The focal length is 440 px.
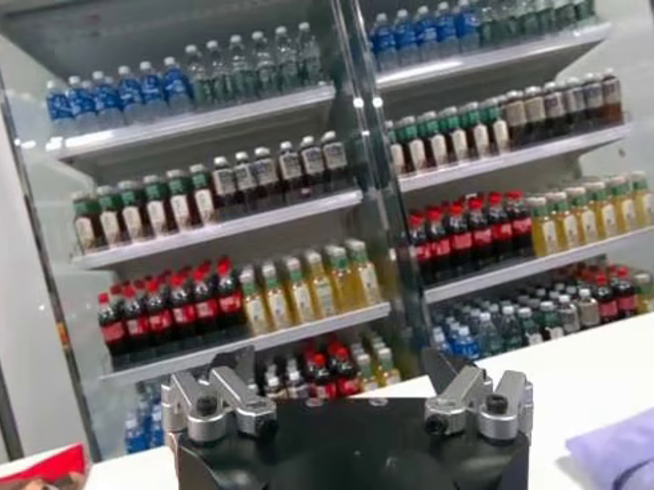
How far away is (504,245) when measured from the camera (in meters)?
1.45

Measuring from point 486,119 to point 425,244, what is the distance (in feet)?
1.51

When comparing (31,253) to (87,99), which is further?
(31,253)

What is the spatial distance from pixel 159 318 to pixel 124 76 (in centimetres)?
75.1

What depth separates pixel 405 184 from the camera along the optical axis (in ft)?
4.54

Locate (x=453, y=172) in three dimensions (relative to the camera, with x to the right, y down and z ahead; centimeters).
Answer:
(39.9, -22.9, 140.6)

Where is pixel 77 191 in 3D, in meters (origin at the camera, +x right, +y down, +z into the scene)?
(-0.772, -0.167, 1.328)

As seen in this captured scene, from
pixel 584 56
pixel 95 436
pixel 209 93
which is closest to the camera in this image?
pixel 95 436

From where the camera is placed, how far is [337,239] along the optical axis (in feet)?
5.38

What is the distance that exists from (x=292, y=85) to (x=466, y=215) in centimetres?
70.1

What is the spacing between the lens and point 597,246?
1438 millimetres

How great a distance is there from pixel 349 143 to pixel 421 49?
1.294 ft

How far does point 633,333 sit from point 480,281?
82.6 cm

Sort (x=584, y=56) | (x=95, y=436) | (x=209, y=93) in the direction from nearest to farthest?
(x=95, y=436)
(x=209, y=93)
(x=584, y=56)

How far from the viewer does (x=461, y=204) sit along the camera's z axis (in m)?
1.61

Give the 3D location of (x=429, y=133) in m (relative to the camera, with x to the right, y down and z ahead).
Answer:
(0.328, -0.357, 1.428)

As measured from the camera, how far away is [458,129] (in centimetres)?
143.2

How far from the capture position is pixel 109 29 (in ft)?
4.32

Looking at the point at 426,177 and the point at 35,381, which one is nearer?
the point at 426,177

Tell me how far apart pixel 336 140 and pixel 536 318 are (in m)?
0.88

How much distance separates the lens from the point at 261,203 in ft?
4.44

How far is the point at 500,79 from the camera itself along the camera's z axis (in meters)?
1.61

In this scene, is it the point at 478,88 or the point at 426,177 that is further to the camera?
the point at 478,88
